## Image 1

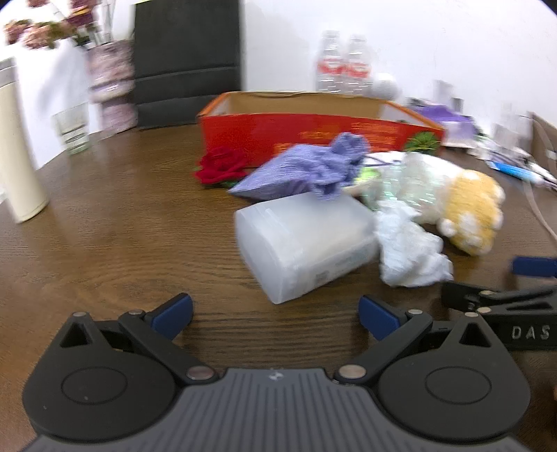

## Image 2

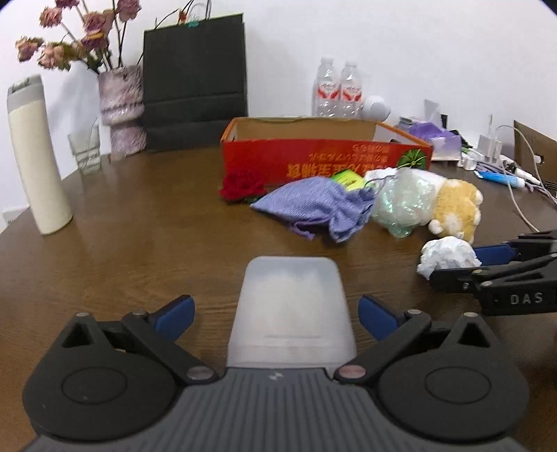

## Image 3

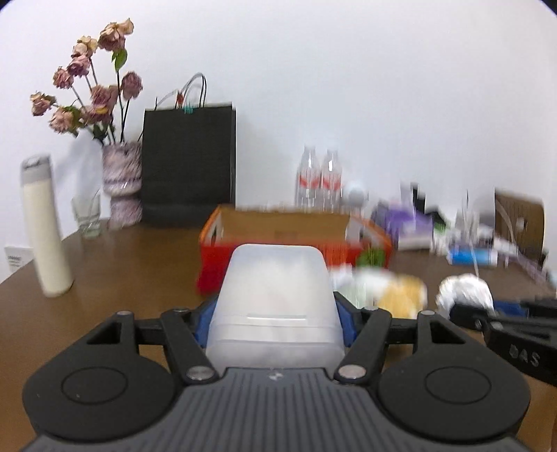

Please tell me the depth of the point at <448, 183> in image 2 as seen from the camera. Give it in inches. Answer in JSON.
{"answer_in": 10.1}
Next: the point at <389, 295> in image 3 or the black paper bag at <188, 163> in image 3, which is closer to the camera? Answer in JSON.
{"answer": "point at <389, 295> in image 3"}
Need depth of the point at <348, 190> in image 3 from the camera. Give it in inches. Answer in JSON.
{"answer_in": 28.0}
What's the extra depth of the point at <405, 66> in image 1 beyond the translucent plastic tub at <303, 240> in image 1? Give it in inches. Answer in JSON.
{"answer_in": 15.1}
